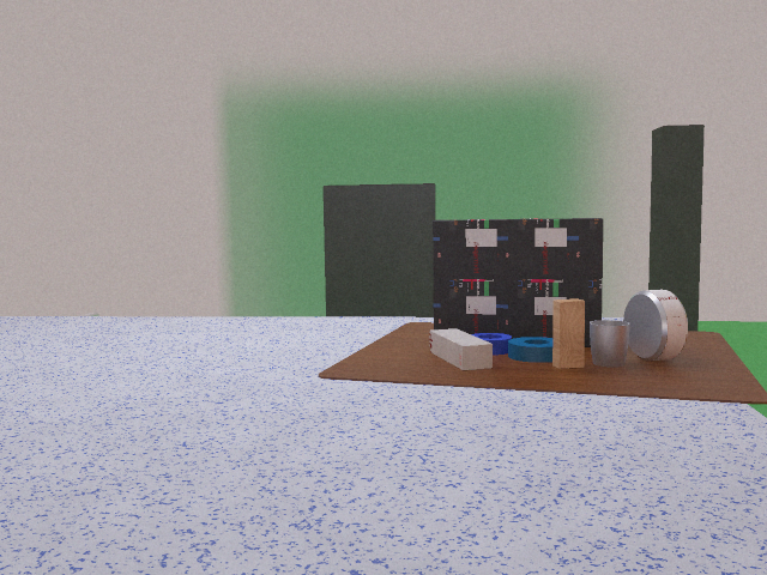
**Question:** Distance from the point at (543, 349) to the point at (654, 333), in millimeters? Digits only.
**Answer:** 129

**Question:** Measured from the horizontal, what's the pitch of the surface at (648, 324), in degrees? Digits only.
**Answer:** 90

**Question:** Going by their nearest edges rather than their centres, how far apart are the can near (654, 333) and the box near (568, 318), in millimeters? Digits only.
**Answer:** 84

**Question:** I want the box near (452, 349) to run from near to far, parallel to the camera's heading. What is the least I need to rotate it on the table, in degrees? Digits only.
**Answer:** 16

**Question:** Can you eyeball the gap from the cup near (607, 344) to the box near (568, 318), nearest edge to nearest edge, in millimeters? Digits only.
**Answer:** 15

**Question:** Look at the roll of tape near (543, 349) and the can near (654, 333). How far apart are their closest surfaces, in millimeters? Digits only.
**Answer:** 76

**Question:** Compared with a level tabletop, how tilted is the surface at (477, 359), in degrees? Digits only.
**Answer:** 90

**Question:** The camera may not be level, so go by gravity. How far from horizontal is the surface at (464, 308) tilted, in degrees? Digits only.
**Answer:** 90

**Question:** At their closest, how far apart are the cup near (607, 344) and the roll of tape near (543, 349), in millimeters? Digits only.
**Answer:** 34

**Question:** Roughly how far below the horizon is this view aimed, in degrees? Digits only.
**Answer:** 6

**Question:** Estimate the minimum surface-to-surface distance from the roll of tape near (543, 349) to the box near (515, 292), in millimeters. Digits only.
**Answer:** 35

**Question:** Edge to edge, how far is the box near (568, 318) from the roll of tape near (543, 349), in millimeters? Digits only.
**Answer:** 21

